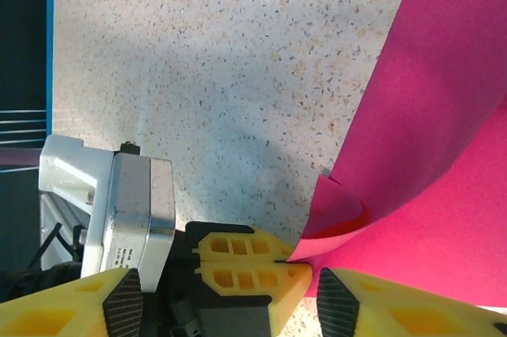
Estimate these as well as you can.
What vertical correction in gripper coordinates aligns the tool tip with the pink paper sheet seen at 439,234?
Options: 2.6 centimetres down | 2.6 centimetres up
2.6 centimetres down
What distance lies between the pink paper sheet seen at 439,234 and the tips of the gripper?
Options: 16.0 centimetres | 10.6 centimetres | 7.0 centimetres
10.6 centimetres
